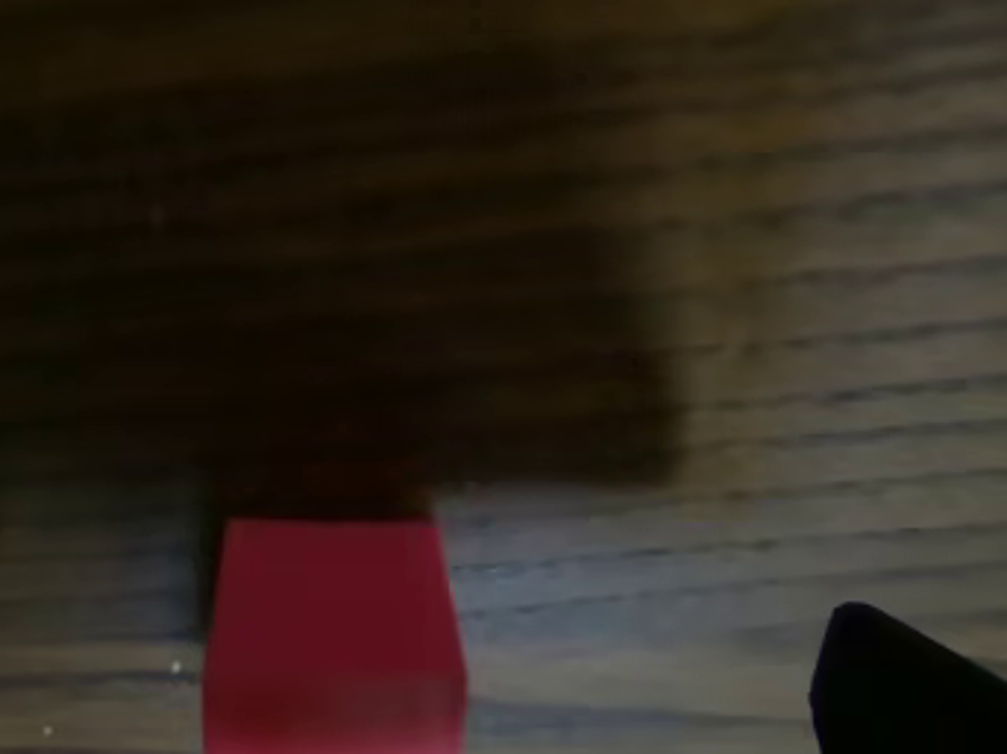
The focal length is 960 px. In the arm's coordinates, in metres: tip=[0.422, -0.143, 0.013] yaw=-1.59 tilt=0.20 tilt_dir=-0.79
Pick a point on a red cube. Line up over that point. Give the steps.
Red cube: pixel (333, 673)
Going straight down, the gripper lands at: (383, 659)
Gap right in the image ≈ -0.005 m
Gap up in the image ≈ 0.002 m
Image right, in the arm's axes = (cos(yaw), sin(yaw)) = (cos(-1.59), sin(-1.59)) = (-0.019, -1.000)
Image up, in the arm's axes = (-sin(yaw), cos(yaw)) = (1.000, -0.019)
Move = gap right × image right + gap up × image up = -0.005 × (-0.019, -1.000) + 0.002 × (1.000, -0.019) = (0.002, 0.005) m
Target = tip + move = (0.422, -0.143) + (0.002, 0.005) = (0.424, -0.138) m
Length of the move = √(0.002² + 0.005²) = 0.005 m
Lined up before moving (within 0.02 m)? 0.005 < 0.02, so yes
